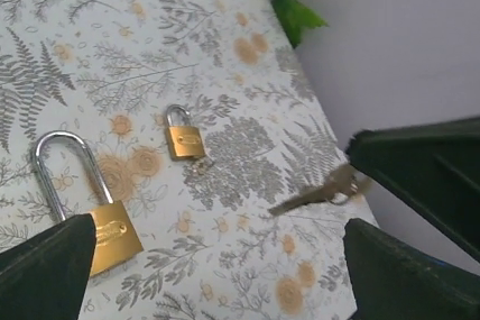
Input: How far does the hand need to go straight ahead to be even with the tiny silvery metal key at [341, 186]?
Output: 4.7 cm
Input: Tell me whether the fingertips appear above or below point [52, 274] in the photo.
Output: Above
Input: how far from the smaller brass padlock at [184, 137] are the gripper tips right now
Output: 28.1 cm
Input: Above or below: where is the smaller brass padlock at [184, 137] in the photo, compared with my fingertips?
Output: Above
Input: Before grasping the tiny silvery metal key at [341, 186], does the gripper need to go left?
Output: No
